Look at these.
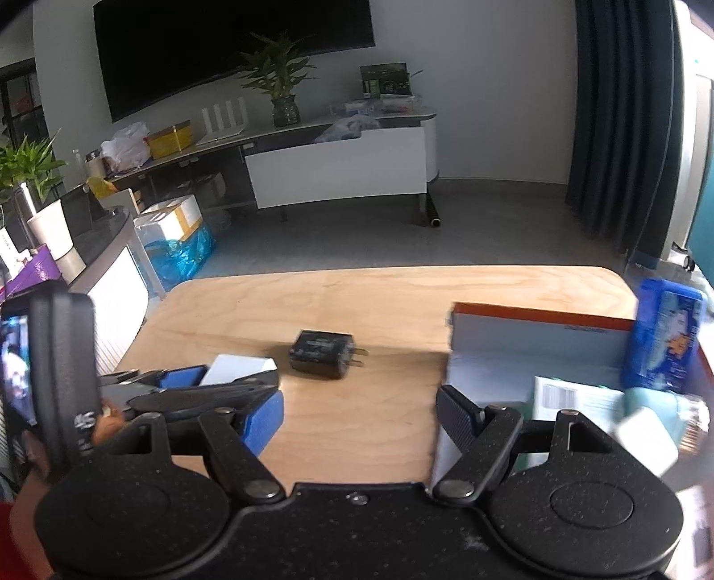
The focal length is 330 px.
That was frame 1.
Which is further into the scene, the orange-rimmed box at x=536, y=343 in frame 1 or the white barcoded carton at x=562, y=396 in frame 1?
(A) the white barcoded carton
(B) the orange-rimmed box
B
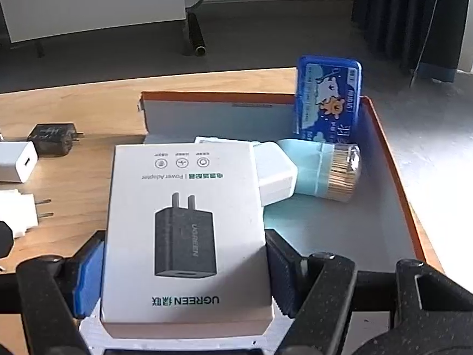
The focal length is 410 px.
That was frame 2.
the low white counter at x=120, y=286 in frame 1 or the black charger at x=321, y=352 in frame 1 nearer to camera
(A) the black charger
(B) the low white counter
A
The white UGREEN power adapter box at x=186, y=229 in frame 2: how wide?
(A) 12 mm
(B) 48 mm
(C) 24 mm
B
